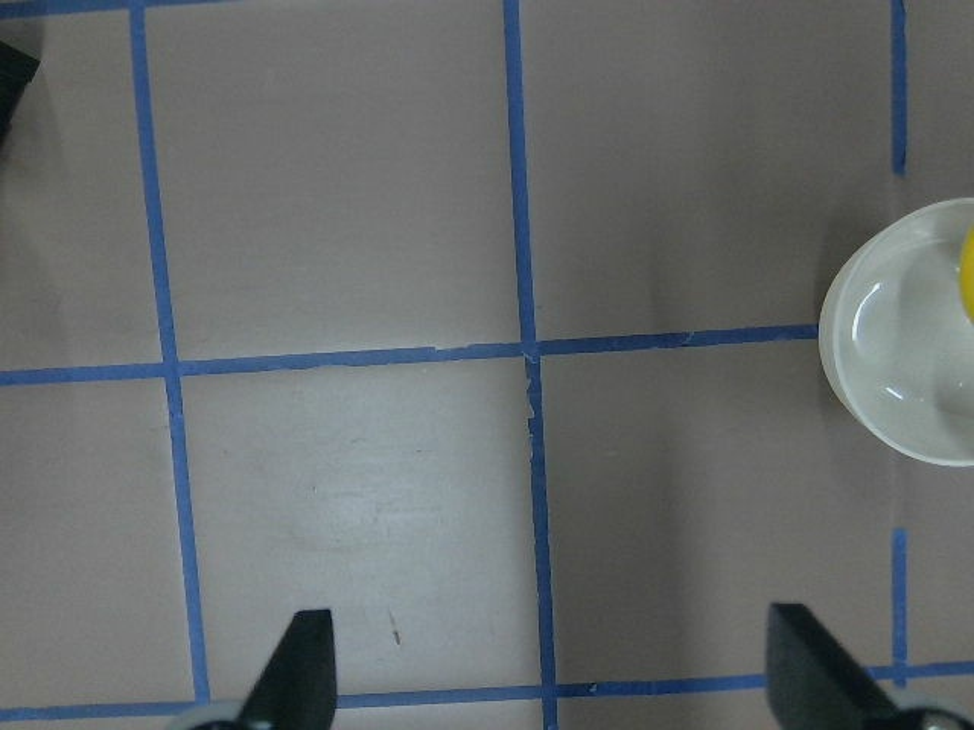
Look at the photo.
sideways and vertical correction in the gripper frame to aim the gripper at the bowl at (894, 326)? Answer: 24.7 centimeters to the right, then 5.0 centimeters up
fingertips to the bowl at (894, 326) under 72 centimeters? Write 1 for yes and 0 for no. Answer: 1
